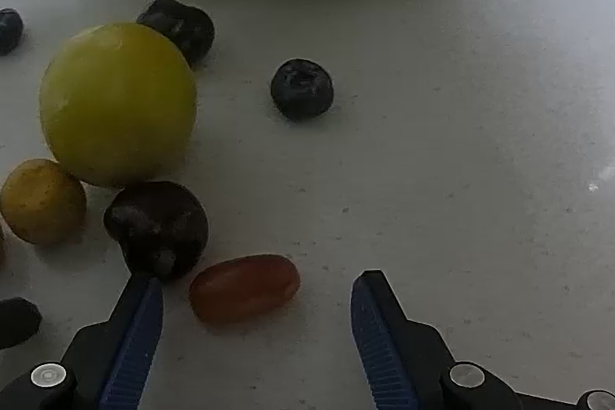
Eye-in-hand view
required jaw opening for the red grape at (246, 288) ... 1.7cm
max dimension of the red grape at (246, 288) ... 3.0cm
